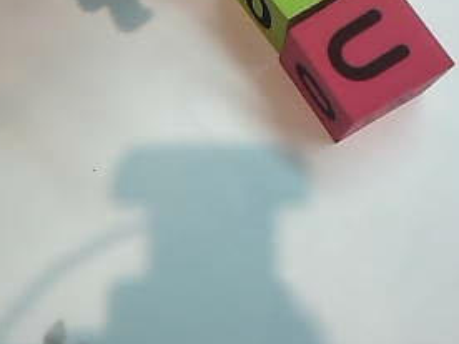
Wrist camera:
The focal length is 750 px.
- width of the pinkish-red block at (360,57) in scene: 6.3 centimeters
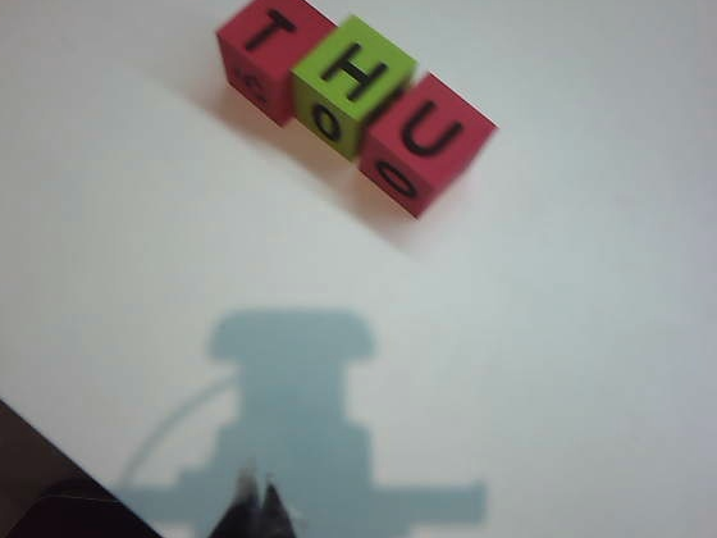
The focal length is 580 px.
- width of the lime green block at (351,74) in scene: 5.2 centimeters
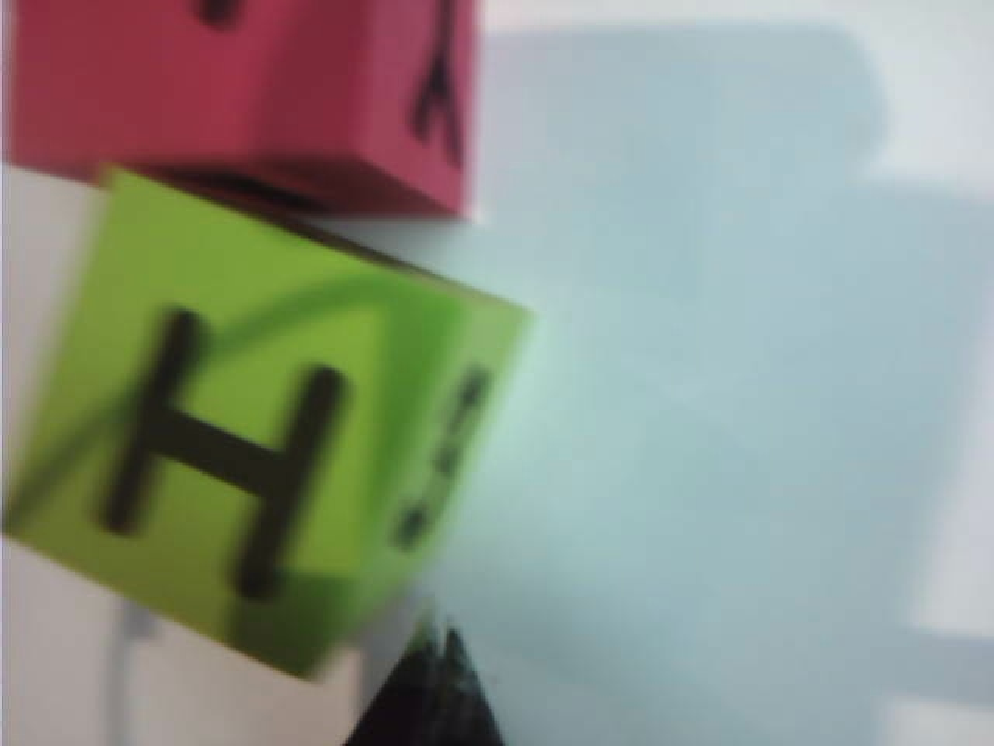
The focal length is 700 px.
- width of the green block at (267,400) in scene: 6.3 centimeters
